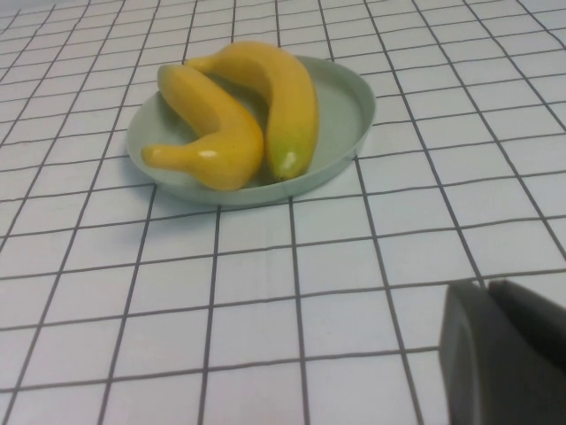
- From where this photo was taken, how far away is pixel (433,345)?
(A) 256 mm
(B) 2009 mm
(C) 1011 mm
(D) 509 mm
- A
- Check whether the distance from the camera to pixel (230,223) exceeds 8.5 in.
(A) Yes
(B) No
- A
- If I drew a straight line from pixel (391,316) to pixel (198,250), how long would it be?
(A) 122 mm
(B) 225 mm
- A
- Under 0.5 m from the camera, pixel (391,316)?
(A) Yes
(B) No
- A
